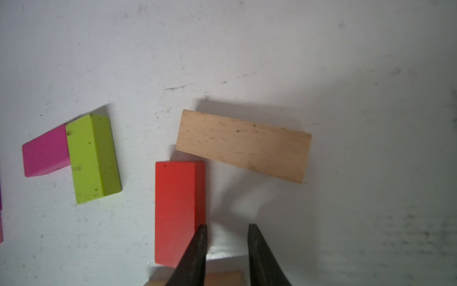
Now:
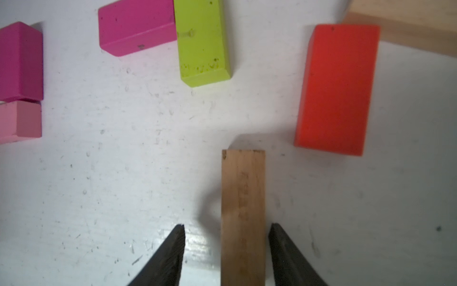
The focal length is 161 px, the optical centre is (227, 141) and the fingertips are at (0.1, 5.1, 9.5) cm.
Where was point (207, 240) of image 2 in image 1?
out of view
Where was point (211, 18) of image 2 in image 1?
[91, 156]
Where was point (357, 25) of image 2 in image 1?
[181, 162]
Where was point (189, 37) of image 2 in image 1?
[79, 170]
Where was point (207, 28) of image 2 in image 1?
[89, 163]
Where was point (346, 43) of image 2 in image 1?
[175, 176]
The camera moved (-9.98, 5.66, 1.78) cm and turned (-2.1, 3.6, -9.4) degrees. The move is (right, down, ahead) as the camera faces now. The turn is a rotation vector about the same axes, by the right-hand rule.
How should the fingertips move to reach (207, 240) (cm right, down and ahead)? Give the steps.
Same point in image 1: out of view, so can't triangulate
Depth by eye ≈ 10.7 cm
Right of the camera ≈ -1.3 cm
Down from the camera ≈ 6.2 cm
Offset = (right, down, depth) - fingertips = (-1.3, 6.2, 10.7) - (0.1, 5.1, 9.5) = (-1.4, 1.1, 1.2) cm
Between the fingers? maybe
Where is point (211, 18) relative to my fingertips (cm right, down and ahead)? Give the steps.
Same point in image 1: (91, 156)
Lens distortion: small
With the camera's turn undone = (91, 156) rotated by (2.1, -3.6, 9.4) degrees = (73, 126)
Shift in x = 73 - 211 = -138 px
Pixels from centre = 73 - 227 = -154 px
Depth = (focal length × move right - pixels from centre × move ahead) / shift = (161 × (-9.98) - (-154) × 1.78) / (-138) = (-1606.78 - (-274.12)) / (-138) = -1332.66 / (-138) = 9.7 cm
Right of the camera ≈ -0.9 cm
Down from the camera ≈ -6.9 cm
Offset = (right, down, depth) - fingertips = (-0.9, -6.9, 9.7) - (0.1, 5.1, 9.5) = (-1.0, -12.0, 0.2) cm
Between the fingers? no
